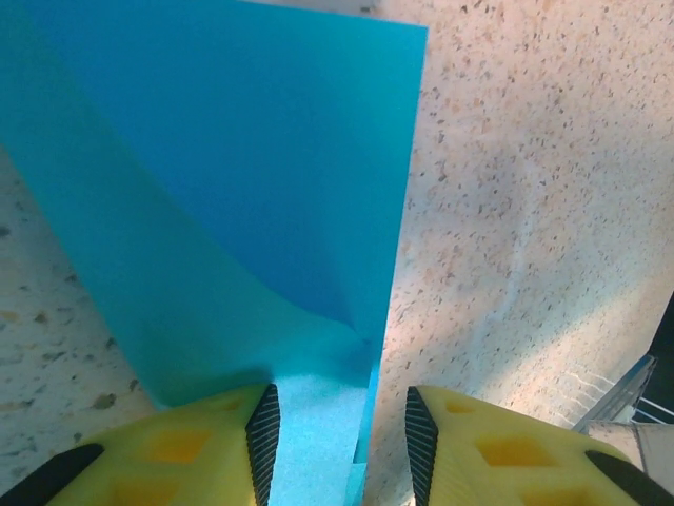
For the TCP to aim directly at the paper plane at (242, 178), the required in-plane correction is 0.019 metres left and 0.050 metres up.
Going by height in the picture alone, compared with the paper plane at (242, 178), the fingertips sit lower.
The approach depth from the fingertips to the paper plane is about 0.009 metres.
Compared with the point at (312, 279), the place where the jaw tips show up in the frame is lower.
